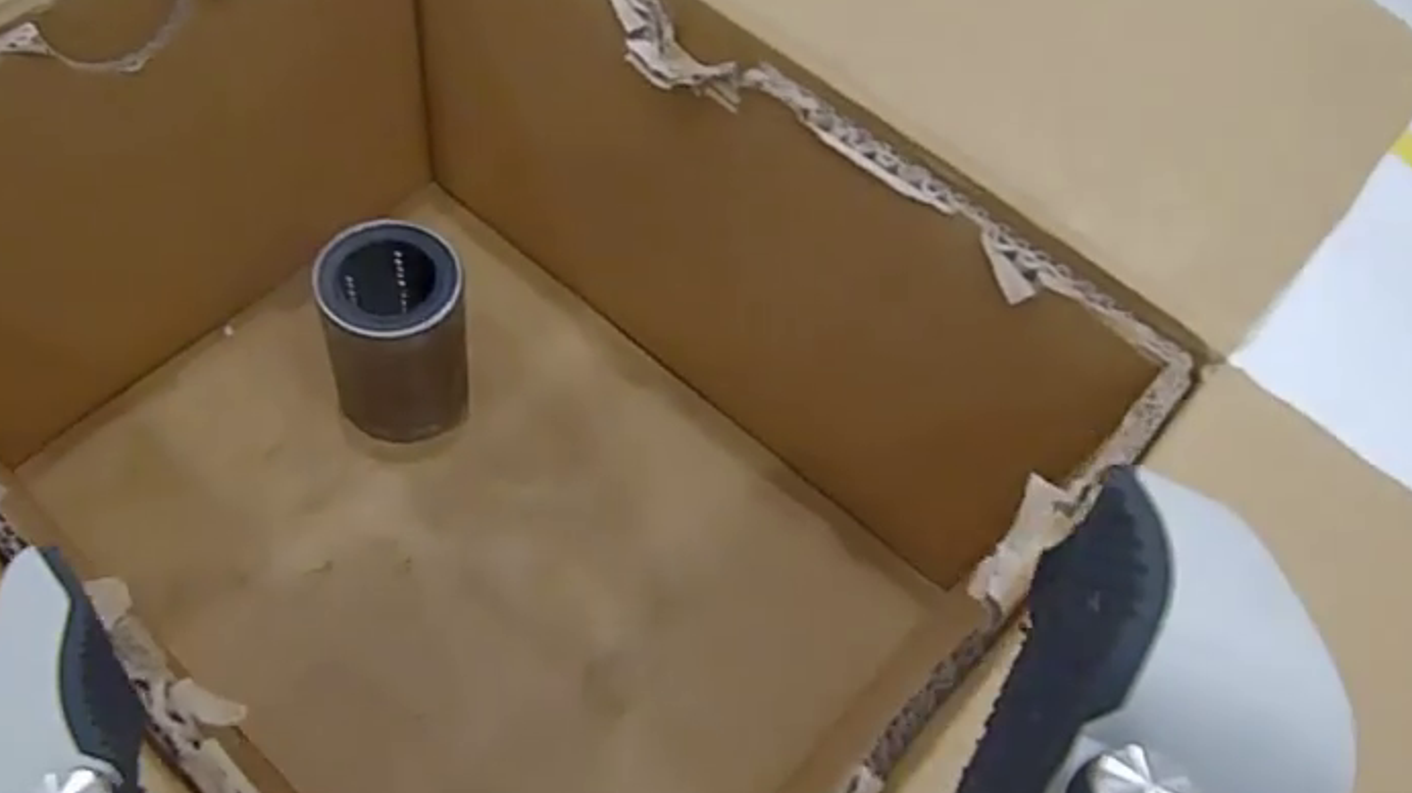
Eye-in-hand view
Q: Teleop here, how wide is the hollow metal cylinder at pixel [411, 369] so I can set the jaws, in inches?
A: about 2 inches
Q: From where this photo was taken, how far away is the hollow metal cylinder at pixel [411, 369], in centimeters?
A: about 34 centimeters
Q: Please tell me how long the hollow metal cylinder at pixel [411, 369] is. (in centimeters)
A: about 8 centimeters
